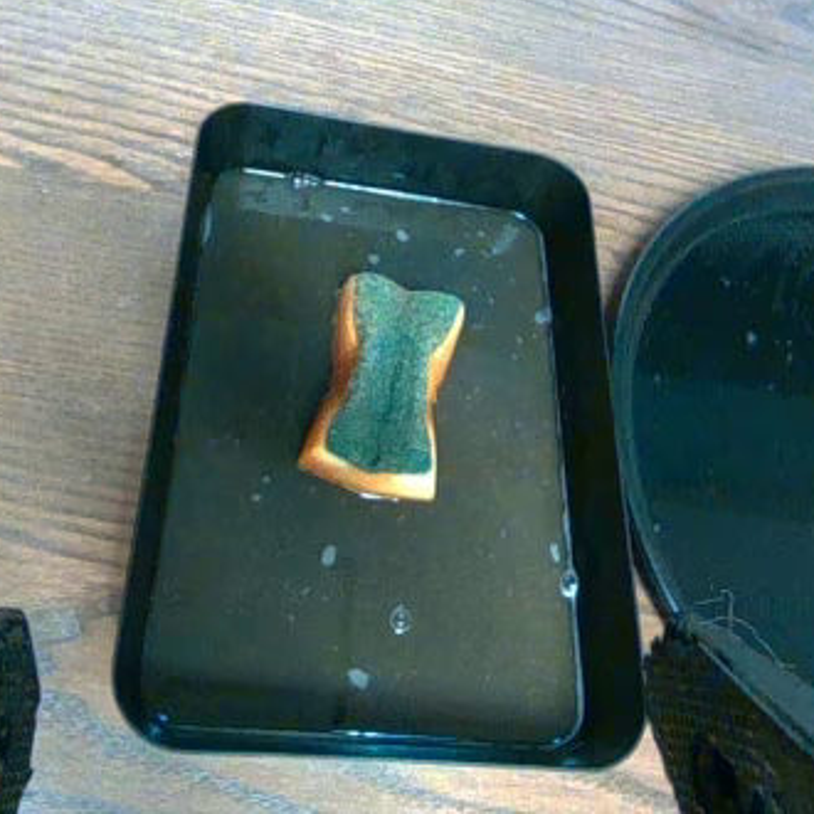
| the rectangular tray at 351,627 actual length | 27cm |
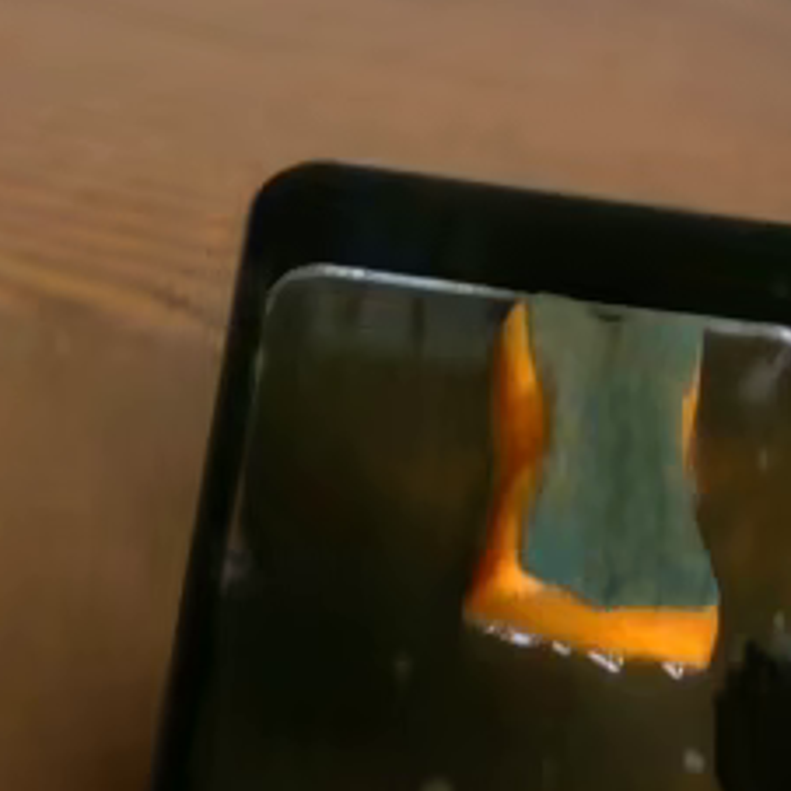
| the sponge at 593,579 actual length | 9cm |
